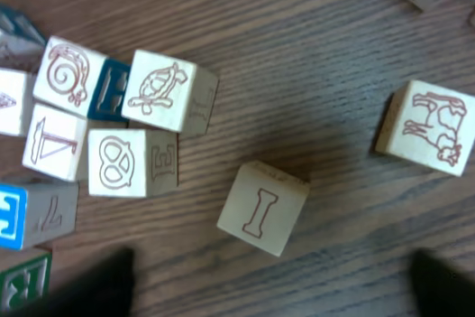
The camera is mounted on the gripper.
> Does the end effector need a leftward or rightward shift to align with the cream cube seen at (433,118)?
Right, judging by the image.
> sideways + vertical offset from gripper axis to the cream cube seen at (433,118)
Move 0.058 meters to the right and 0.037 meters up.
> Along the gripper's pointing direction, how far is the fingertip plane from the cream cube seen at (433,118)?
0.034 meters ahead.
